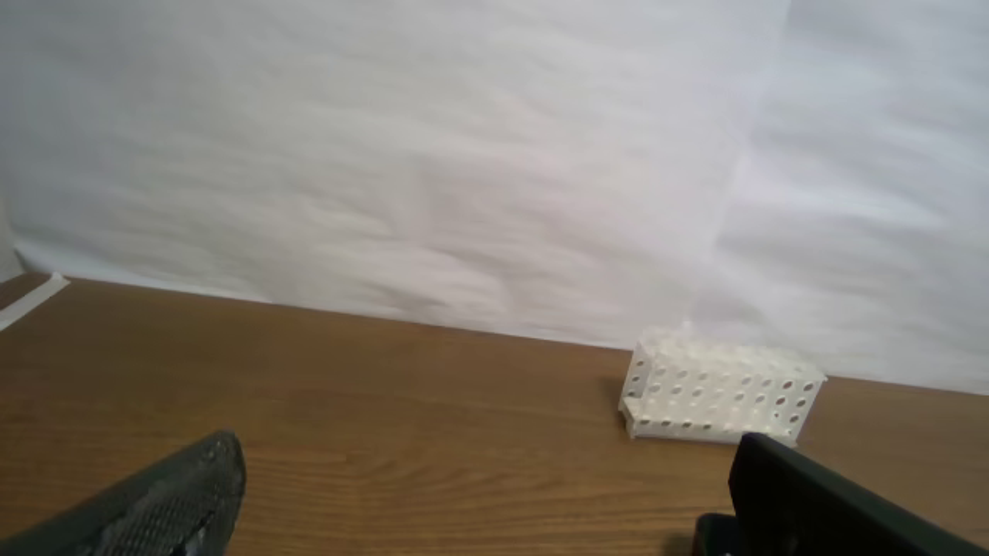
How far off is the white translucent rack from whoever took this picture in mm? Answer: 496 millimetres.
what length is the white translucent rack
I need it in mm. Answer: 185 millimetres.
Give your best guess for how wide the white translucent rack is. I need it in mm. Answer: 99 millimetres.
